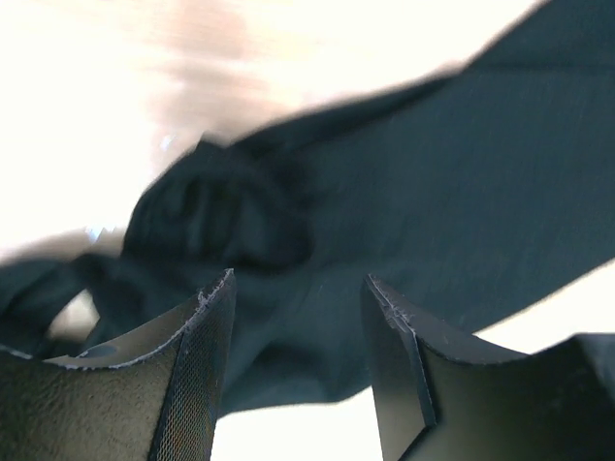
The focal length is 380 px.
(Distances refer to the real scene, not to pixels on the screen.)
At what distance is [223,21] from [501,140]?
0.151 metres

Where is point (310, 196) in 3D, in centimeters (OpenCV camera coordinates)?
(0.2, -1.8, 20.0)

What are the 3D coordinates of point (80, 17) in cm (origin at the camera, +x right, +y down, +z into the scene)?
(-9.9, -9.3, 16.5)

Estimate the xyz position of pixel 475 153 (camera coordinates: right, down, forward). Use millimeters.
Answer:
(90, -41, 202)

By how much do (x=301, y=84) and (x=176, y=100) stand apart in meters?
0.060

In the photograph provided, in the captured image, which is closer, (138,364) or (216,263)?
(138,364)

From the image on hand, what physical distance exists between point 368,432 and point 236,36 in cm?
26.3

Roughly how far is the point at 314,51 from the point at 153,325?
0.145 m

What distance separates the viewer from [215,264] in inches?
8.10

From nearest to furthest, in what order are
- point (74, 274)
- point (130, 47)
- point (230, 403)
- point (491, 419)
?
point (491, 419)
point (130, 47)
point (74, 274)
point (230, 403)

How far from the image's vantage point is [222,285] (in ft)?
0.421

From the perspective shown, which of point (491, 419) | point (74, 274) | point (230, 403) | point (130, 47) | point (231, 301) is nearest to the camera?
point (491, 419)

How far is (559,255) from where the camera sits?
0.748 ft

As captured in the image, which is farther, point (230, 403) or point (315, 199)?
point (230, 403)

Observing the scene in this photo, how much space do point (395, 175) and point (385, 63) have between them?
5.6 cm

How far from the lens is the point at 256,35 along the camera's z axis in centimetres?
17.5

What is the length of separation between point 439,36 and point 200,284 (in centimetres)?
17.5

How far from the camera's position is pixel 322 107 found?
18.9 cm

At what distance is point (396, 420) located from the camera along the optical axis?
0.095 m

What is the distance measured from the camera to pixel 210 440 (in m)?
0.106

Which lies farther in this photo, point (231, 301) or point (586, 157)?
point (586, 157)

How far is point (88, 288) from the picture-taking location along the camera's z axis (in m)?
0.196

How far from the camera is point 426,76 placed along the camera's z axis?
18.9 centimetres
